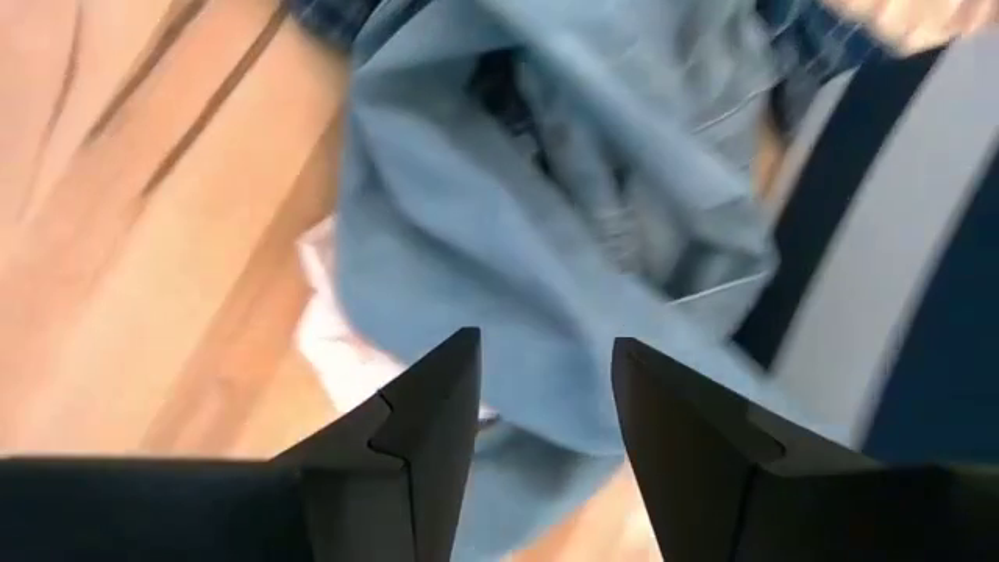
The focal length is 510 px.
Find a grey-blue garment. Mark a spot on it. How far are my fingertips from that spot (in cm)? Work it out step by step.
Where the fingertips would meet: pixel (550, 368), depth ≈ 10.9 cm
Grey-blue garment: pixel (581, 255), depth ≈ 26.6 cm
Forward = object depth − fingertip depth = 26.6 − 10.9 = 15.7 cm
Right of the fingertips ≈ 3.1 cm
Down from the fingertips ≈ -3.3 cm
Distance = √(forward² + right² + down²) = √(15.7² + 3.1² + (-3.3)²) = 16.3 cm
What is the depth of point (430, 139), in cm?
23.2
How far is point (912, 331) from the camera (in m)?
0.263
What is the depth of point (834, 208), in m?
0.346
